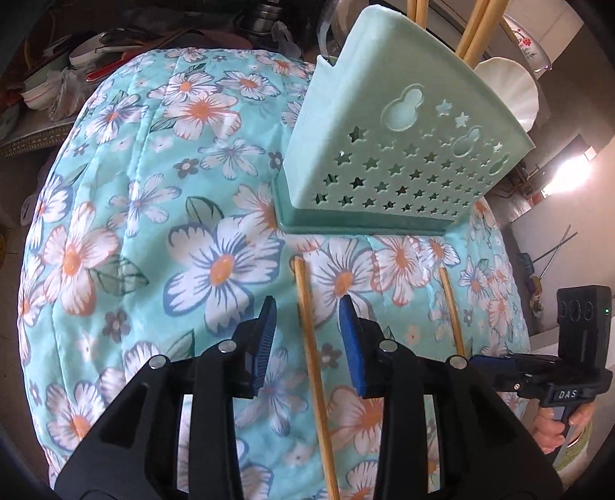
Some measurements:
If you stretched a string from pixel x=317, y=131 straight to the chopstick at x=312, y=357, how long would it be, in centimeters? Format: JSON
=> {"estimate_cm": 12.6}
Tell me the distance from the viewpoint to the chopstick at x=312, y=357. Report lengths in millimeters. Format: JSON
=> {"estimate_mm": 129}
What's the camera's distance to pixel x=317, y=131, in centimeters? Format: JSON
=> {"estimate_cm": 10.9}
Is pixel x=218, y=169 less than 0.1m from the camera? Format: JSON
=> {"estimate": false}
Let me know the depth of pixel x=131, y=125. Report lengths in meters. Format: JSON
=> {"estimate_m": 0.136}
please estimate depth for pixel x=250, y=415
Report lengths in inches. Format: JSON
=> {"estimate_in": 3.9}
